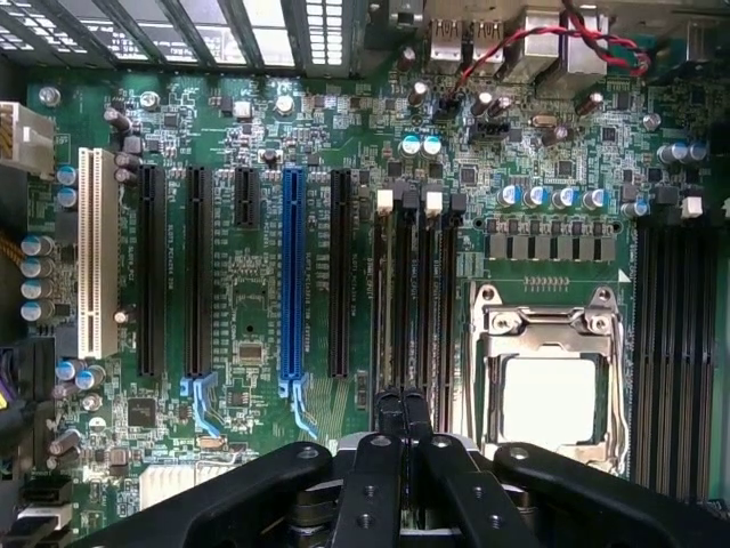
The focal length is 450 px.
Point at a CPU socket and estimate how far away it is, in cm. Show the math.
Pixel: (549, 391)
Edges: (467, 377), (623, 380)
Size in pixels = √((623 − 467)² + (380 − 377)²) = 156 px
True size ≈ 7.4 cm
Depth = focal length × true size / size in pixels = 450 × 7.4 / 156 = 21.3 cm
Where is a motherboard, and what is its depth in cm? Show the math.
Pixel: (262, 251)
Edges: (26, 304), (635, 276)
Size in pixels = √((635 − 26)² + (304 − 276)²) = 610 px
True size ≈ 27.1 cm
Depth = focal length × true size / size in pixels = 450 × 27.1 / 610 = 20.0 cm
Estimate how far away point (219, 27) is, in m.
0.165
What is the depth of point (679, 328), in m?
0.210
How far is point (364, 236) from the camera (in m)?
0.202
